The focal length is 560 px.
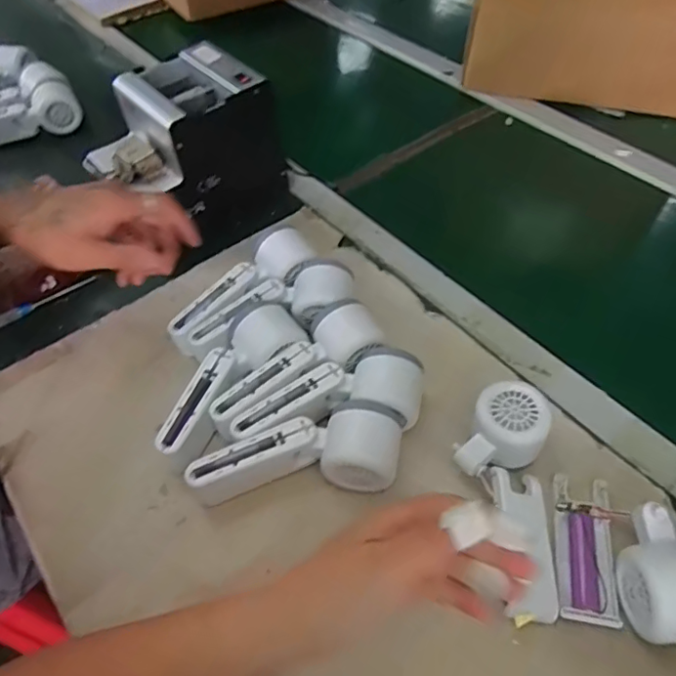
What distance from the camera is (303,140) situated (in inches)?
55.17

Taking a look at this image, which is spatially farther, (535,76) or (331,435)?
(535,76)

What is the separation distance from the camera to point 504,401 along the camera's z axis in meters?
0.437

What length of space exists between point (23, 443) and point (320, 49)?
1.123m

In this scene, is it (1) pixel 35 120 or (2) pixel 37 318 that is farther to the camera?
(1) pixel 35 120

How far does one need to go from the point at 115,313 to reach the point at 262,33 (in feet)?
2.931

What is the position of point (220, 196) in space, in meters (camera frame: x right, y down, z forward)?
(-0.129, -0.155, 0.610)

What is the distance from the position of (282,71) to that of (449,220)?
56.2 centimetres

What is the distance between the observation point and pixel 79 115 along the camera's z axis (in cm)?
78.2

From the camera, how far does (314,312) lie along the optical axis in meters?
0.521

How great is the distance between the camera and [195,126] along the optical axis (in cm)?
55.0

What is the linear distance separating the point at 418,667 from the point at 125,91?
58.5 centimetres

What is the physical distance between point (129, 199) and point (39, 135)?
410 mm

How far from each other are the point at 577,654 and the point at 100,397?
1.429ft

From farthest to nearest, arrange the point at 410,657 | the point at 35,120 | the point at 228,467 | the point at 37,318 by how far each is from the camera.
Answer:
1. the point at 35,120
2. the point at 37,318
3. the point at 228,467
4. the point at 410,657

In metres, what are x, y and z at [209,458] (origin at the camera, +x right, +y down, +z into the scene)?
(-0.098, 0.092, 0.428)

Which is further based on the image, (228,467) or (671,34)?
(671,34)

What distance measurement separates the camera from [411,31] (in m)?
1.336

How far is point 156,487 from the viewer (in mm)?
458

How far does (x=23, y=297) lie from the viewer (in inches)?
22.95

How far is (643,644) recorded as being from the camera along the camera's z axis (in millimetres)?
368

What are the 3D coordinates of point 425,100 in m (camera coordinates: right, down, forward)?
(0.250, -0.681, 1.586)

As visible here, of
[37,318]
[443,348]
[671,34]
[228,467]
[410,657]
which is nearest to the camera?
[410,657]
